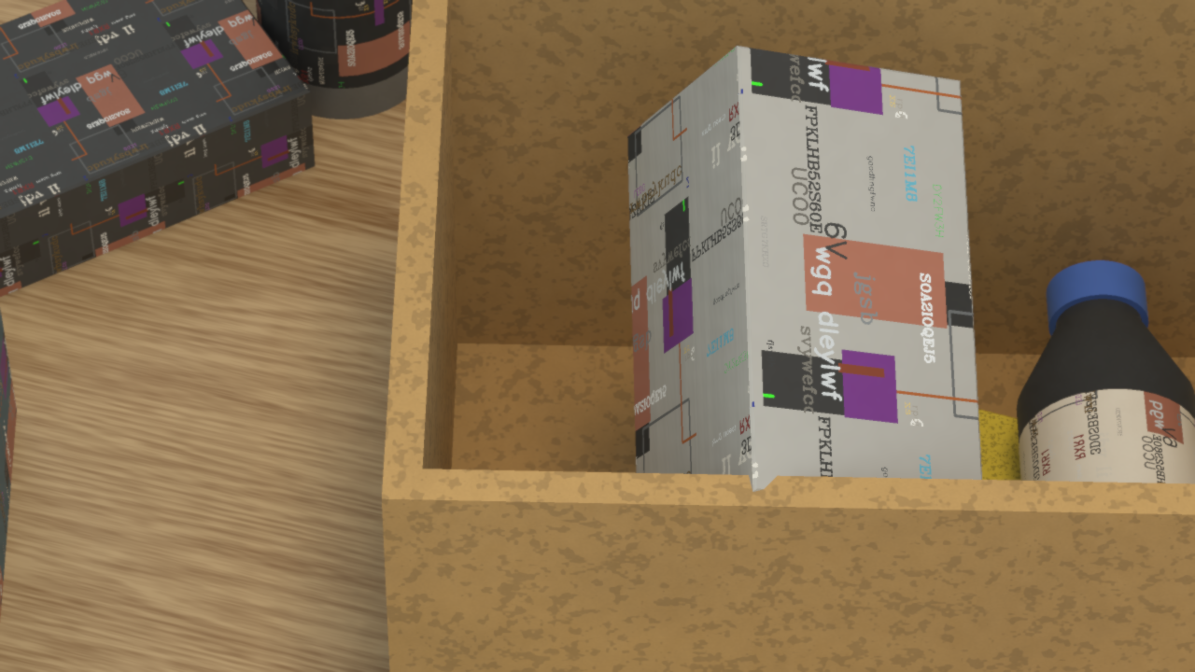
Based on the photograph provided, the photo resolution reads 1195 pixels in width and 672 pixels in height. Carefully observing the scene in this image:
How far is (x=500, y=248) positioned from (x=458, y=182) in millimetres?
33

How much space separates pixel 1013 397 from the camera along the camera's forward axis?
1.20 meters

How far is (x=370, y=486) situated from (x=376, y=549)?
0.02 metres

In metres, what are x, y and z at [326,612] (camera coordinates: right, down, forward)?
(-0.081, 0.083, 1.145)

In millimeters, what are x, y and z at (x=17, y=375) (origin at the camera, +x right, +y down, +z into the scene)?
(-183, 13, 1202)

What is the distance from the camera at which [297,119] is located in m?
1.24

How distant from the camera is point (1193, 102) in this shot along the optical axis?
111.9cm

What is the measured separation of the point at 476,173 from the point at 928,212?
0.612ft

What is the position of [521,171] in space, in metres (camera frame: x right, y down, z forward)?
(-0.023, -0.050, 1.146)

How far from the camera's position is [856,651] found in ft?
3.30

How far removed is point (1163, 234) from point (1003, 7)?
0.11m

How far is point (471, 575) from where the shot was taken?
0.98m

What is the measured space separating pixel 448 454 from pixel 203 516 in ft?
0.26

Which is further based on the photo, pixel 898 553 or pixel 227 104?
pixel 227 104

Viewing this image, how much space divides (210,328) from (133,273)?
3.5 centimetres

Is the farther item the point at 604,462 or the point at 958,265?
the point at 604,462

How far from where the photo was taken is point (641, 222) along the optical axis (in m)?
1.04

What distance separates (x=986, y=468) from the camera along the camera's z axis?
1149mm

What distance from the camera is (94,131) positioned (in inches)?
47.98

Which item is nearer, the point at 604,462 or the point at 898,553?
the point at 898,553

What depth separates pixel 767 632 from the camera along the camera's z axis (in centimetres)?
100.1
